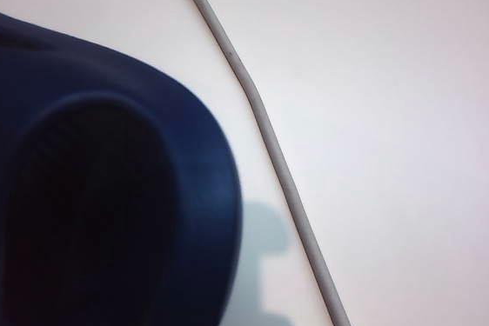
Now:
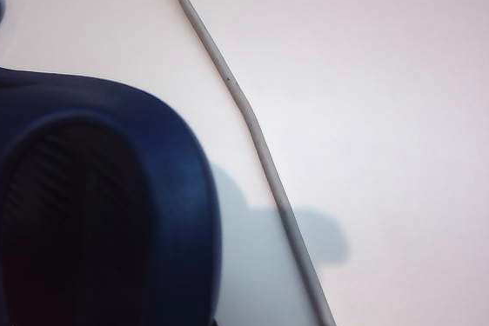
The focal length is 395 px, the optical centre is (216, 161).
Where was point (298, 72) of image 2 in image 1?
[300, 51]
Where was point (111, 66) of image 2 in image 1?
[104, 32]
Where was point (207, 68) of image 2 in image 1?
[207, 41]
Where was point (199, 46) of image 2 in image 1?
[199, 18]
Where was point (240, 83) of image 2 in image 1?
[241, 58]
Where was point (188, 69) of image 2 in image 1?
[187, 41]
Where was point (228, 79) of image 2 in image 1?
[229, 53]
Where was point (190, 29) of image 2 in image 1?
[189, 0]
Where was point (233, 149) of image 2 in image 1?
[234, 124]
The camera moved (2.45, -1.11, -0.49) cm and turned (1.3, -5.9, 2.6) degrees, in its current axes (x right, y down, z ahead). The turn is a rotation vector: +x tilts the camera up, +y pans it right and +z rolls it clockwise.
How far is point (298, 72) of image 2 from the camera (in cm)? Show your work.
In image 1: (300, 51)
Lens distortion: small
Corrected for the turn = (300, 51) rotated by (-1.3, 5.9, -2.6) degrees = (338, 53)
Parallax in x = 338 - 298 = 40 px
Pixels from centre = 338 - 216 = 122 px
Depth = (focal length · move right - pixels from centre · move ahead) / parallax = (395 · 2.45 - 122 · (-0.49)) / 40 = (967.75 - (-59.78)) / 40 = 1027.53 / 40 = 25.7 cm
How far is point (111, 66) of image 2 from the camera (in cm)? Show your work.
In image 1: (104, 32)
Lens distortion: small
Corrected for the turn = (104, 32) rotated by (-1.3, 5.9, -2.6) degrees = (142, 49)
Parallax in x = 142 - 111 = 31 px
Pixels from centre = 142 - 216 = -74 px
Depth = (focal length · move right - pixels from centre · move ahead) / parallax = (395 · 2.45 - (-74) · (-0.49)) / 31 = (967.75 - 36.26) / 31 = 931.49 / 31 = 30.0 cm
